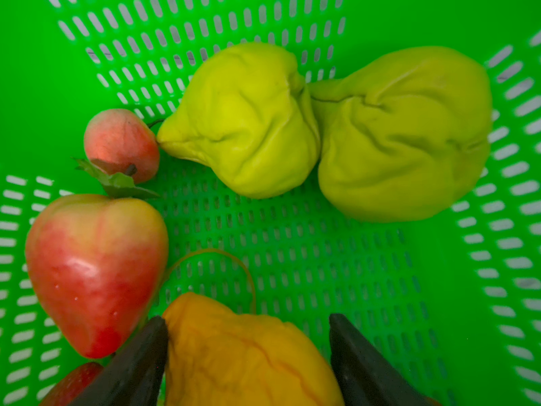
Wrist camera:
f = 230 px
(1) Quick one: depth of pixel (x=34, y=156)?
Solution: 4.0 in.
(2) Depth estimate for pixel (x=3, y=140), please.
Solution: Depth: 3.6 in.
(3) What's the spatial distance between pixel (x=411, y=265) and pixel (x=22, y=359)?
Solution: Close to 7.4 in.
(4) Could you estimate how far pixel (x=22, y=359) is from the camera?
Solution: The depth is 3.5 in.
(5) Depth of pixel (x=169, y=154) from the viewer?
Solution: About 5.0 in from the camera.
